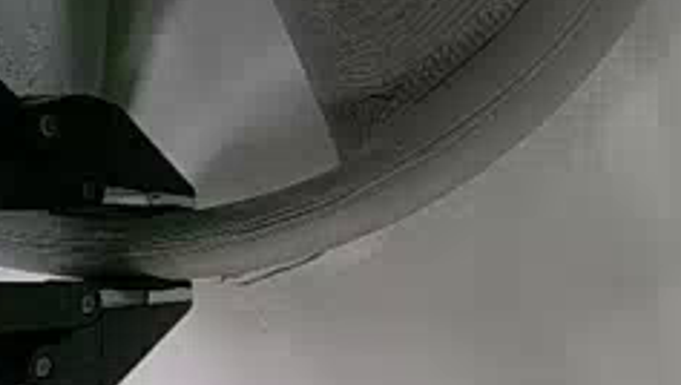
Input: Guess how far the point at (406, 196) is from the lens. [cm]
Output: 13.6
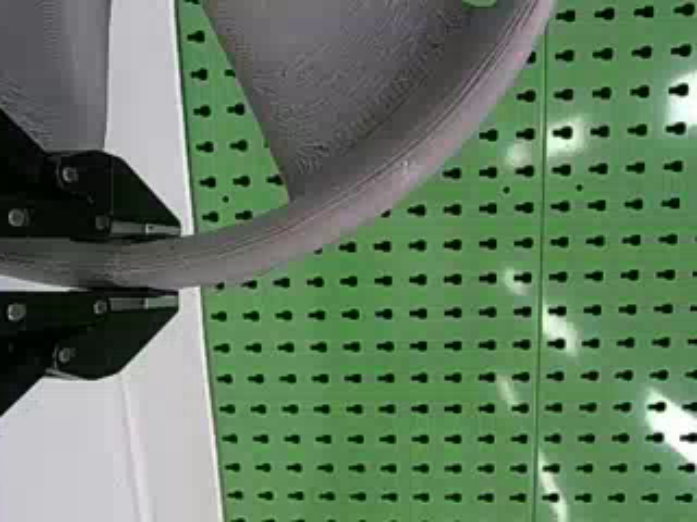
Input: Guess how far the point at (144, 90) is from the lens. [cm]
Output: 57.6
